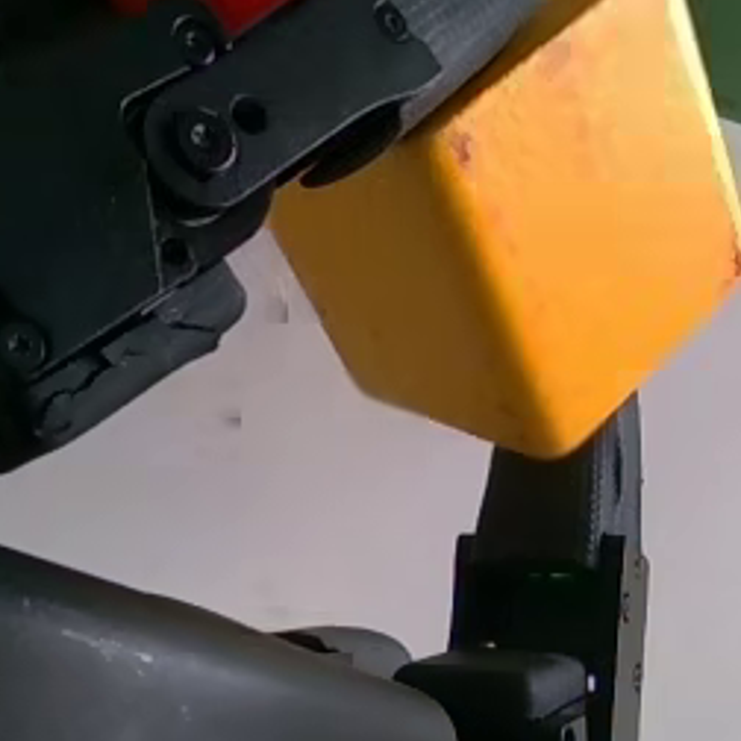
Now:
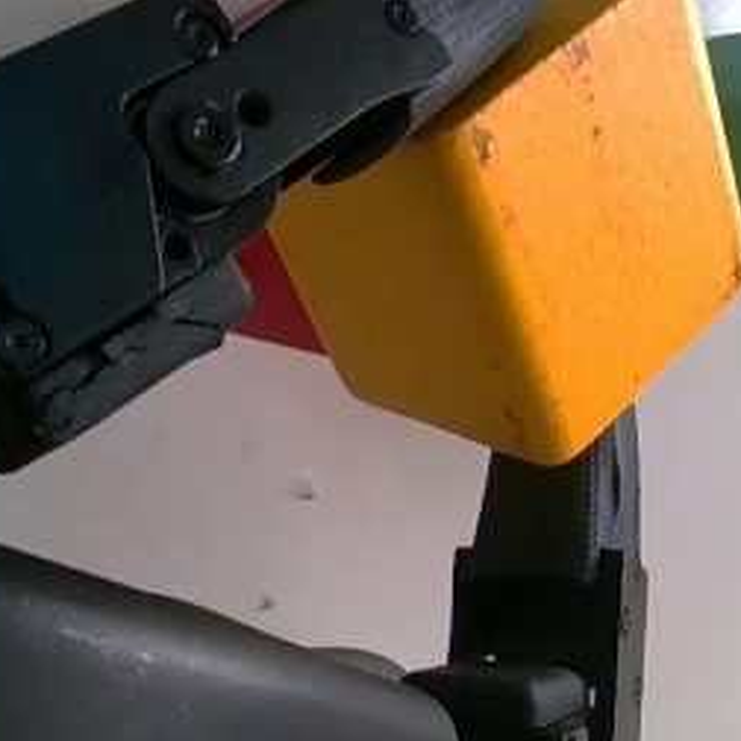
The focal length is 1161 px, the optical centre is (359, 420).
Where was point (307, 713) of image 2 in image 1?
on the gripper
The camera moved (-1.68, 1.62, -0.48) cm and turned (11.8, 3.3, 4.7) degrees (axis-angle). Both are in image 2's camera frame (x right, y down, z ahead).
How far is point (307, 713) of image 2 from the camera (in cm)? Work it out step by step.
In image 1: it moves with the camera, so can't triangulate
Depth ≈ 8.1 cm
